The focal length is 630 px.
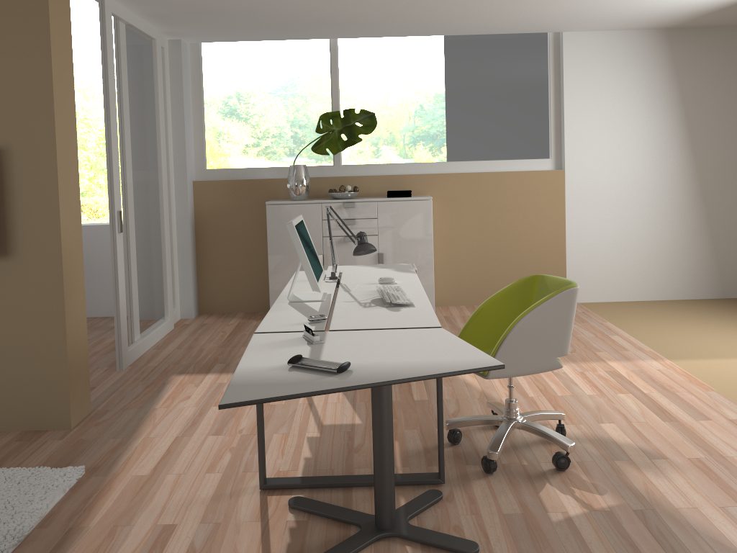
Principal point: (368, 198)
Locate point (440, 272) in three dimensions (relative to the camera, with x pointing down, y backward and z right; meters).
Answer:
(0.73, -6.20, 0.71)

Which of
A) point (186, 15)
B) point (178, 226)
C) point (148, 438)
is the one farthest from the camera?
point (178, 226)

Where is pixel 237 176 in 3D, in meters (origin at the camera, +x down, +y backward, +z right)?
(-0.21, -6.23, -1.29)

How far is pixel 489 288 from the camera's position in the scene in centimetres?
621

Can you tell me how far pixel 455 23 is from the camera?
18.3 feet

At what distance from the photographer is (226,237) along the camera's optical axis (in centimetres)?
617

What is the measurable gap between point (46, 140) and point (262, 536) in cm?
229

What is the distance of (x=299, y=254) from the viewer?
3.14 metres

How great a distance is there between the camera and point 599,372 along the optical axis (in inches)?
163

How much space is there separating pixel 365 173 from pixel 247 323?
182 cm

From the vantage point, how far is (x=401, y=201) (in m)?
5.79

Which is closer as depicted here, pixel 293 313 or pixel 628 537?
pixel 628 537

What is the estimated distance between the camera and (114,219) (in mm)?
4427

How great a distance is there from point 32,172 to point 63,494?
1637 millimetres

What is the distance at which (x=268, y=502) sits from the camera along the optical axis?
2641 mm

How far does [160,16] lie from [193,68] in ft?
3.82

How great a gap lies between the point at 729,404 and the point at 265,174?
429 cm

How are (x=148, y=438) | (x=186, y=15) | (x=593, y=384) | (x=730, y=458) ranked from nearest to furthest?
1. (x=730, y=458)
2. (x=148, y=438)
3. (x=593, y=384)
4. (x=186, y=15)

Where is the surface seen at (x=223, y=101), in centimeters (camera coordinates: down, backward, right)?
(-94, -622, -142)

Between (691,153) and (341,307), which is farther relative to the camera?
(691,153)

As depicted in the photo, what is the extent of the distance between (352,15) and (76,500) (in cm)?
389

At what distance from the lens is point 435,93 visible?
6.23 m

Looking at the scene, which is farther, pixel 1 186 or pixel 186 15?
pixel 186 15
